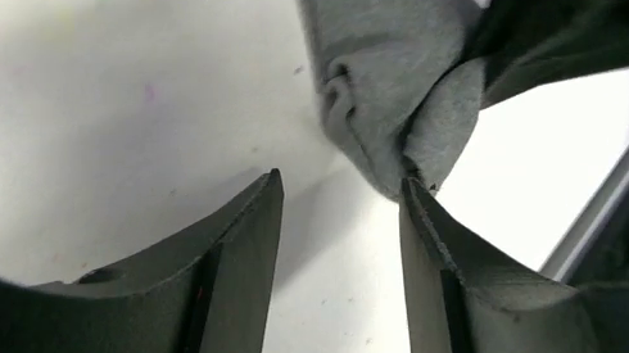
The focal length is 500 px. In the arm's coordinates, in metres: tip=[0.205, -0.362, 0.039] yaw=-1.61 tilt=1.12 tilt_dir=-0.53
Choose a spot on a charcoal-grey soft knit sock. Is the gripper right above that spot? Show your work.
Charcoal-grey soft knit sock: pixel (389, 12)
Spot straight below the gripper: (282, 181)
Offset right in the picture: about 0.042 m
Offset up in the picture: about 0.065 m
Picture right, in the arm's axes = (cos(yaw), sin(yaw)) = (cos(-1.61), sin(-1.61)) = (-0.039, -0.999)
Picture up, in the arm's axes = (-sin(yaw), cos(yaw)) = (0.999, -0.039)
Move = offset right * picture right + offset up * picture up = 0.042 * (-0.039, -0.999) + 0.065 * (0.999, -0.039) = (0.063, -0.044) m
New position = tip + move = (0.205, -0.362) + (0.063, -0.044) = (0.268, -0.406) m
Length of the move = sqrt(0.063^2 + (-0.044)^2) = 0.077 m
Lined up (within 0.02 m)? 0.077 >= 0.02, so no
